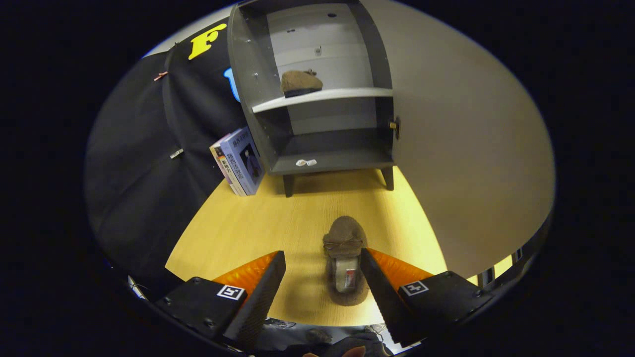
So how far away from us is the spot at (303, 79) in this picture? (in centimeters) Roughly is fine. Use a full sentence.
The depth of the spot at (303, 79) is 29 centimeters.
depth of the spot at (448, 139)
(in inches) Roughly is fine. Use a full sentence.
The estimated depth of the spot at (448, 139) from the camera is 6 inches.
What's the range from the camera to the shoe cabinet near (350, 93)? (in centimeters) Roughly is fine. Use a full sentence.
The distance between the lens and the shoe cabinet near (350, 93) is 29 centimeters.
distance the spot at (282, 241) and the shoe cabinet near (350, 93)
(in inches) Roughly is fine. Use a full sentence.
The spot at (282, 241) and the shoe cabinet near (350, 93) are 17 inches apart.
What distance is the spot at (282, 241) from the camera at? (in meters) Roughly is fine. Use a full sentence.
The spot at (282, 241) lies at roughly 0.38 meters from the camera.
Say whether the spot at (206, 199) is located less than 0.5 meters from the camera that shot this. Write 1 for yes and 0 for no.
0
